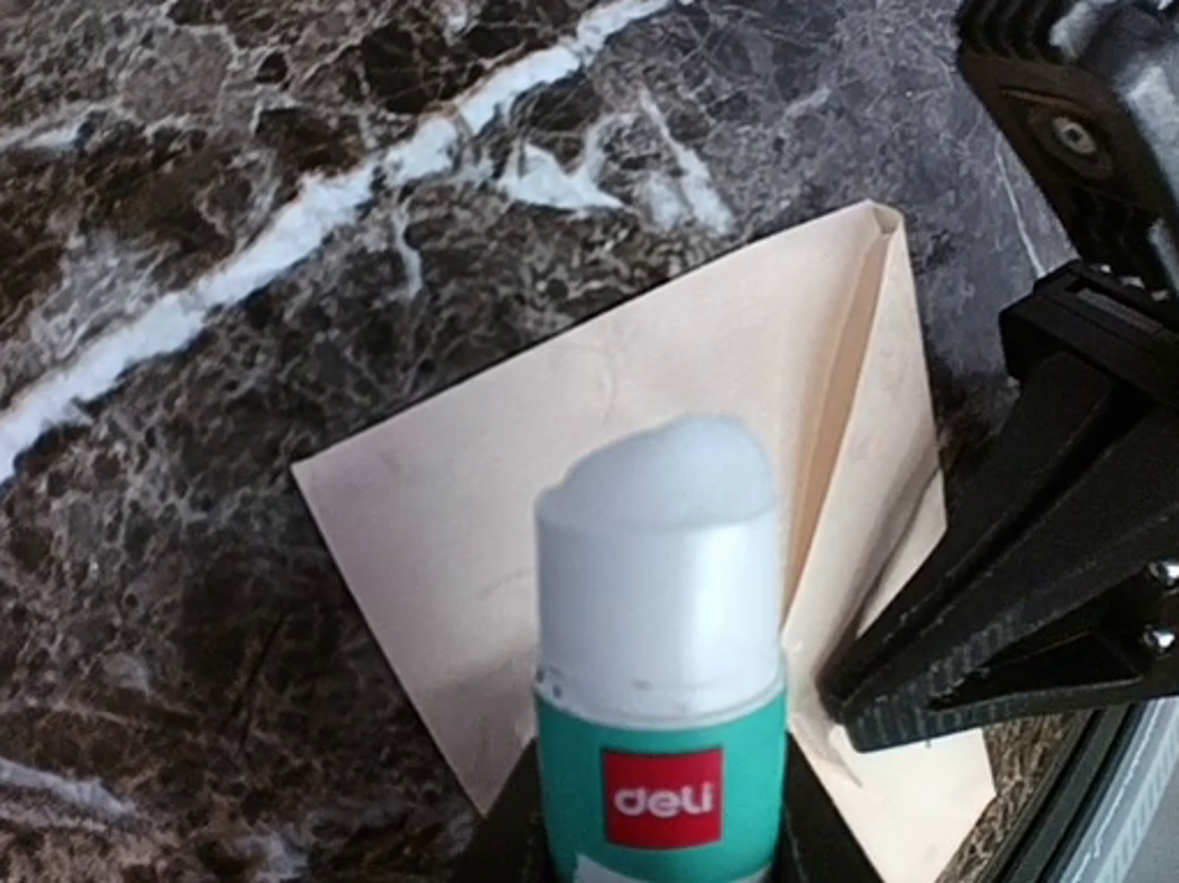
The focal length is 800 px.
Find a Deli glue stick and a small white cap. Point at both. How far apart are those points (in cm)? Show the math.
Deli glue stick: at (660, 678), depth ≈ 5.7 cm
Small white cap: at (660, 551), depth ≈ 5.7 cm
Offset in the image plane ≈ 1.0 cm
Depth offset = 5.7 - 5.7 = 0.0 cm
Straight-line distance = √(offset in the image plane² + depth offset²) = √(1.0² + 0.0²) = 1.0 cm
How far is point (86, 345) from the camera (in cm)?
7.2
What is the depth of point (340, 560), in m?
0.088
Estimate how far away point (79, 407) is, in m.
0.071
